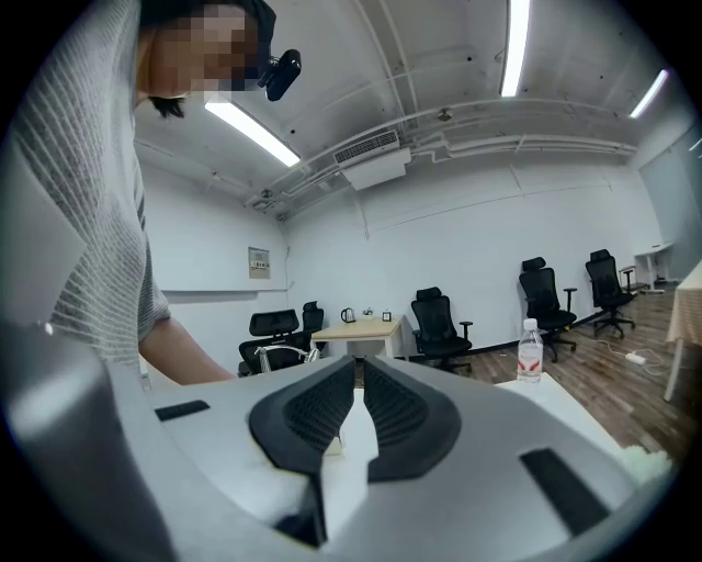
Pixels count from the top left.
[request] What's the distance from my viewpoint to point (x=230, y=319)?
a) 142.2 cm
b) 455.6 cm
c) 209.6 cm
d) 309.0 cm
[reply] c
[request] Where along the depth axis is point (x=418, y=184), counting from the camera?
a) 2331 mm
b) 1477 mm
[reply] a
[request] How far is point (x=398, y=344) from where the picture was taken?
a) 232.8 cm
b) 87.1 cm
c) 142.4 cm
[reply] a
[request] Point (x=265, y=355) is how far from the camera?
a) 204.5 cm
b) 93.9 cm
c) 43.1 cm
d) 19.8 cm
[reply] c
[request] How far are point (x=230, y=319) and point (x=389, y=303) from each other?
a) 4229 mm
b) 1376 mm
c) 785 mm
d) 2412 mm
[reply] d
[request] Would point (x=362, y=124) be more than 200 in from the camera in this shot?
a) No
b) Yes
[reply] a
